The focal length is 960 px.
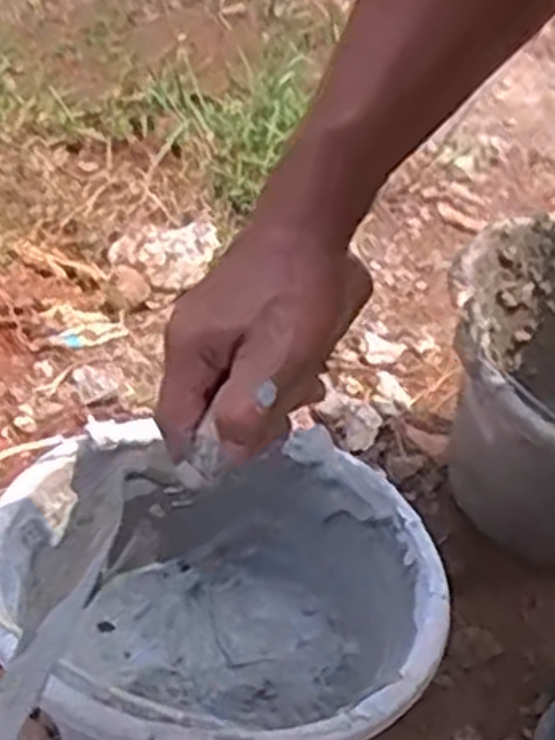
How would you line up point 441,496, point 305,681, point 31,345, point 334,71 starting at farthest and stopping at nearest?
1. point 31,345
2. point 441,496
3. point 305,681
4. point 334,71

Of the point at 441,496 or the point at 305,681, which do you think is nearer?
the point at 305,681

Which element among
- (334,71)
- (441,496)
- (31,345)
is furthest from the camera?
(31,345)

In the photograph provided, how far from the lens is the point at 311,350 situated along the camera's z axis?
0.403m

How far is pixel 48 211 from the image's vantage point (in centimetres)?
113.3

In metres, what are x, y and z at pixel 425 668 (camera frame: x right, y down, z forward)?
(0.088, 0.176, 0.553)

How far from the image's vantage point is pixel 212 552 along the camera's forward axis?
73.0 centimetres

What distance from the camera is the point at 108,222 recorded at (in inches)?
43.89

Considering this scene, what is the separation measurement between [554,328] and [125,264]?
1.477ft

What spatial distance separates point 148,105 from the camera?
134.9cm

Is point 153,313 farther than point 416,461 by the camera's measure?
Yes

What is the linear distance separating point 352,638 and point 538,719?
185mm

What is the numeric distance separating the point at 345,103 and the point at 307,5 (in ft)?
4.082

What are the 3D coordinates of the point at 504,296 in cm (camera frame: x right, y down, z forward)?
(19.9, -6.1, 87.8)

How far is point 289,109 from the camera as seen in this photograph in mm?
1173

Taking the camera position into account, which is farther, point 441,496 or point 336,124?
point 441,496

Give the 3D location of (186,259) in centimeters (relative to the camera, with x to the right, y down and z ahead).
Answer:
(-9.9, -11.5, 107.0)

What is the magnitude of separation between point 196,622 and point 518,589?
291 millimetres

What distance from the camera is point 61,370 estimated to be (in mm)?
945

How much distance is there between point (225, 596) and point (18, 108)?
2.616 feet

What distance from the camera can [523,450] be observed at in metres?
0.718

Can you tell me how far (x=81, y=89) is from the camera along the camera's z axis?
4.480 ft

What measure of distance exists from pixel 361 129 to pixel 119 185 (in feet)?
2.701
